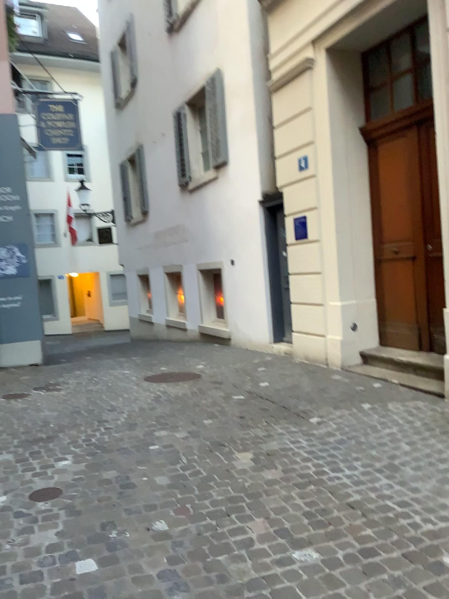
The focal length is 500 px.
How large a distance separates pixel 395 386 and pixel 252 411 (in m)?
1.50

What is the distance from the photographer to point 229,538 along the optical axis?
2.34m

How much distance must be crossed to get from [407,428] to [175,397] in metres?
2.17

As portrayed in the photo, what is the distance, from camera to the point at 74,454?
134 inches

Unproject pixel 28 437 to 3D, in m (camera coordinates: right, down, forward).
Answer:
(-1.46, 1.08, 3.73)

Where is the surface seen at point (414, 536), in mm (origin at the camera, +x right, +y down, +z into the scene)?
(894, 1140, 2338)

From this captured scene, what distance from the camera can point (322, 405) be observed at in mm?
4410

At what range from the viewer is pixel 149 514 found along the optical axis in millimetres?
2564

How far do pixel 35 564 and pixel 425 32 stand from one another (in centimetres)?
473

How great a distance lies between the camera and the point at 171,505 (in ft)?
8.73

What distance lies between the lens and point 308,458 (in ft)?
10.7

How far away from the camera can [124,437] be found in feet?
12.2

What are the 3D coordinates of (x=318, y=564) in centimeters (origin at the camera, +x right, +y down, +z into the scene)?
(41, 116, 213)

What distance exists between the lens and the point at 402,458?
3.23 meters

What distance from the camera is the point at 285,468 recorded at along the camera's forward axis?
3129 millimetres

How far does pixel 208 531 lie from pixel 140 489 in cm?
61
